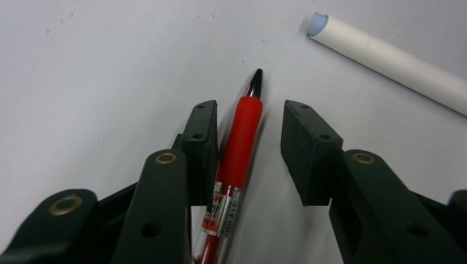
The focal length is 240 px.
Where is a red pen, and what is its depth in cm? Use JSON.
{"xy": [230, 178], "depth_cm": 9.3}
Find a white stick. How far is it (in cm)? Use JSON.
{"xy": [429, 79], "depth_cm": 10.5}
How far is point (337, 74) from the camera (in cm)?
11.6
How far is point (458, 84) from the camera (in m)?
0.103
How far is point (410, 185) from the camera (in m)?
0.103
